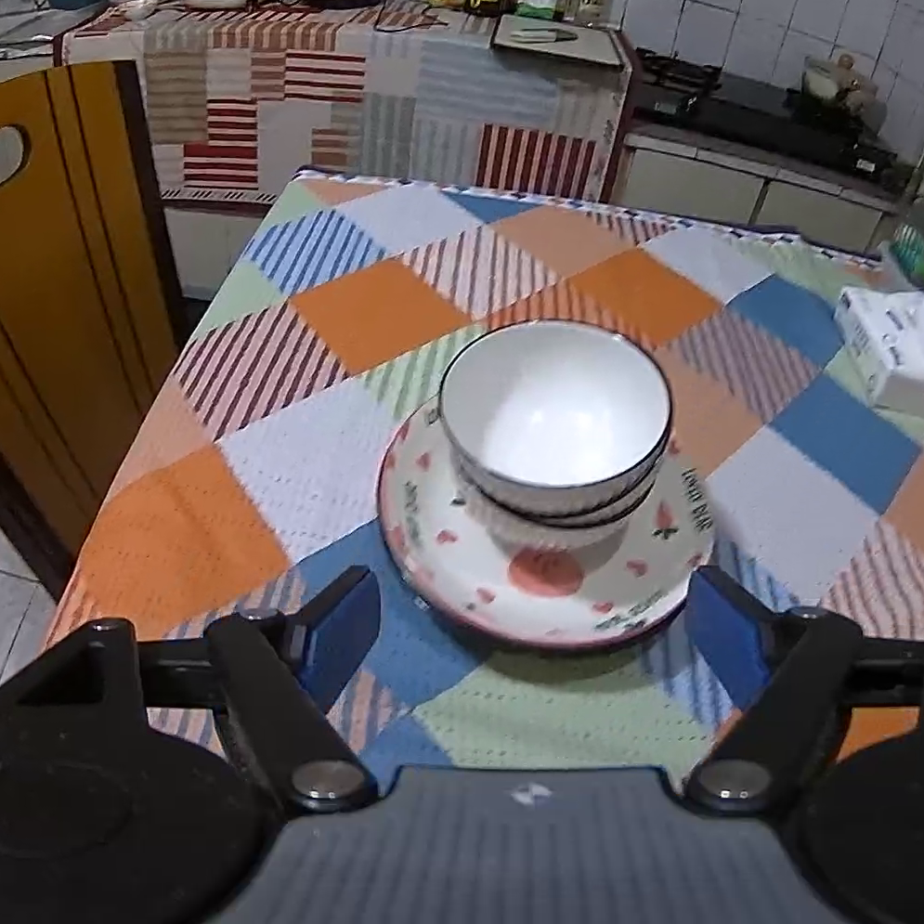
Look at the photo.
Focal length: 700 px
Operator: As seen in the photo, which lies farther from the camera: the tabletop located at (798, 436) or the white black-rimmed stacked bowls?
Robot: tabletop
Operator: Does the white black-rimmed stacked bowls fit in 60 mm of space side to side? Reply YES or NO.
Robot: NO
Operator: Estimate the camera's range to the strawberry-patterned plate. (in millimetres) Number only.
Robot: 393
